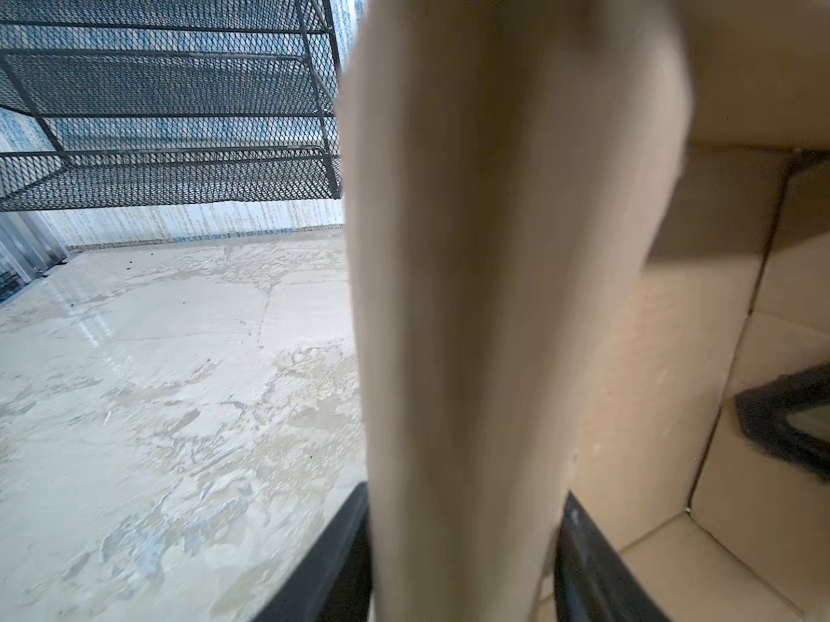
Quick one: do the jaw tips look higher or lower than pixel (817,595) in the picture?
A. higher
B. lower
A
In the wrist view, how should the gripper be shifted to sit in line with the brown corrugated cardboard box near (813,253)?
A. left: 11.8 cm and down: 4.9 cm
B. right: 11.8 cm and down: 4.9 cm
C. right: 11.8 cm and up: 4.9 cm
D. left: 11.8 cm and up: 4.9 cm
C
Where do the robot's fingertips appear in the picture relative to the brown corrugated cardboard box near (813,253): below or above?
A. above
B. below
B
